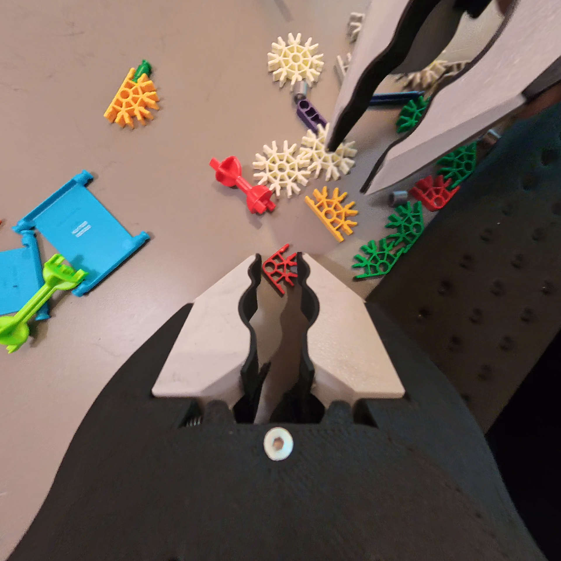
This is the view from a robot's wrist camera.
Query: What's the depth of the spot at pixel (441, 282) in this frame? Measure in cm.
Result: Around 14.0 cm.
Query: Where along the depth axis is the spot at pixel (57, 75), counting from the camera? Measure in cm.
Result: It's about 15.6 cm away.
Query: what depth is the spot at pixel (339, 100) at
Measure in cm.
Result: Roughly 12.0 cm.
Query: The spot at pixel (510, 420) and the spot at pixel (211, 328): which of them is farther from the lens?
Result: It would be the spot at pixel (510, 420).
Query: Not the pixel distance, the real one: how far is the spot at pixel (57, 75) from the spot at pixel (541, 185)? Measure in cm.
Result: Straight line: 31.9 cm.
Query: does the spot at pixel (541, 185) exceed 25 cm in distance from the camera
True or false?
Result: false
Query: The spot at pixel (510, 420) to the spot at pixel (339, 100), how far? Measure in cm.
Result: Approximately 22.0 cm.
Query: Report the depth value at the spot at pixel (51, 112). Measure in cm.
Result: That's 15.4 cm.
